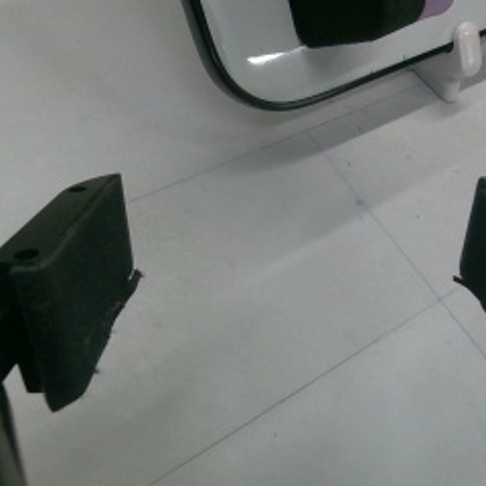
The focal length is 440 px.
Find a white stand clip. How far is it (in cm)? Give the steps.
Position in the image: (442, 71)
Endpoints: (429, 88), (479, 43)
Size in pixels = sqrt((479 - 429)^2 + (88 - 43)^2) = 67 px
Physical size: about 3.0 cm
Depth = focal length * physical size / size in pixels = 440 * 3.0 / 67 = 19.7 cm
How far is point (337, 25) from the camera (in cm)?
14.3
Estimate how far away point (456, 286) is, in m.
0.169
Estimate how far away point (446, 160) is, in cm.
19.9
